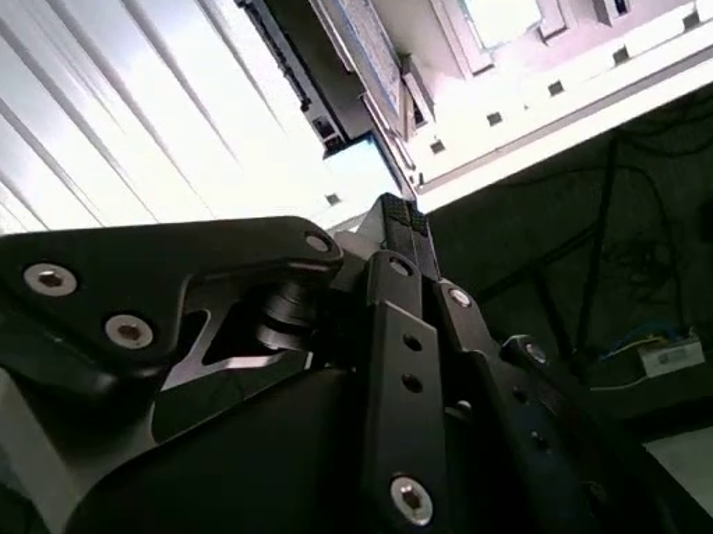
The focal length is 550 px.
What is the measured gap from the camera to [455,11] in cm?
30.1

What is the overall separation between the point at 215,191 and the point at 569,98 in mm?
242

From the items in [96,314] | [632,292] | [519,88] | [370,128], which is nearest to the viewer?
[96,314]

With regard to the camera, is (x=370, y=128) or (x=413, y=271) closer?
(x=413, y=271)

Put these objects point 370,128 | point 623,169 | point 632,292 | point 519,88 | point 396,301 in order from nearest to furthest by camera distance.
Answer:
point 396,301, point 370,128, point 519,88, point 623,169, point 632,292

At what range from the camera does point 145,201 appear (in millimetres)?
395

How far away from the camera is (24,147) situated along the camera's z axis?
1.233ft

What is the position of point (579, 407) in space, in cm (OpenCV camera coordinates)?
(4.4, 2.8, 10.9)

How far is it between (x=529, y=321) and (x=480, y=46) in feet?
3.98

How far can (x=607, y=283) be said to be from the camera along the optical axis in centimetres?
138.2

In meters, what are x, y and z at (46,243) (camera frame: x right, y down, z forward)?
(-0.044, -0.003, 0.078)

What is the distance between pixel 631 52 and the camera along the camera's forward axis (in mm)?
324

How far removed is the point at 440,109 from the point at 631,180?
41.90 inches

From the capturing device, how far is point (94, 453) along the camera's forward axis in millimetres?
68

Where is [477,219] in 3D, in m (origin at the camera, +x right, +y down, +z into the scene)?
(0.286, -0.112, 1.302)

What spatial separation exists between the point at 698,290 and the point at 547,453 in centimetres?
154.3

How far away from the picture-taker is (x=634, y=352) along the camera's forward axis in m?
1.49

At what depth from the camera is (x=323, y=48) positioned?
0.18m

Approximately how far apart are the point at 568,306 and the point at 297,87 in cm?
134.1

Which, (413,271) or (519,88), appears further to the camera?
(519,88)

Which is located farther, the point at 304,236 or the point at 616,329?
the point at 616,329

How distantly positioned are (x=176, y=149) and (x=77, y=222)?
10.3 cm

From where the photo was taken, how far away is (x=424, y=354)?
0.09 metres
